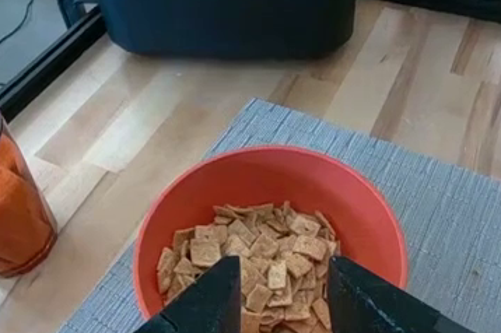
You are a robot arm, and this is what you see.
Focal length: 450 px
Q: Does the extended centerline of the gripper come within 2cm of the red bowl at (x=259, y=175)? Write 1 for yes and 0 for no.
A: 0
Q: The red bowl: how far in front of the fingers, along the direction the hand points?
A: 19.7cm
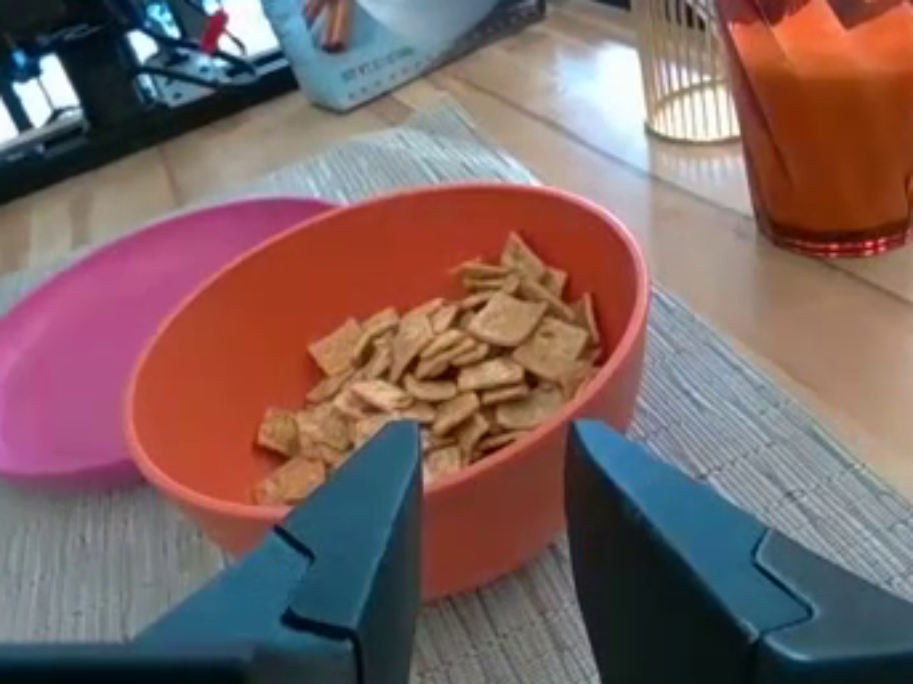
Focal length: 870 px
Q: Does the extended centerline of the gripper come within 3.1cm of the red bowl at (x=365, y=259)? Write 1 for yes and 0 for no.
A: 0
Q: The red bowl at (x=365, y=259): how far in front of the fingers, along the direction the hand points?
A: 20.5cm
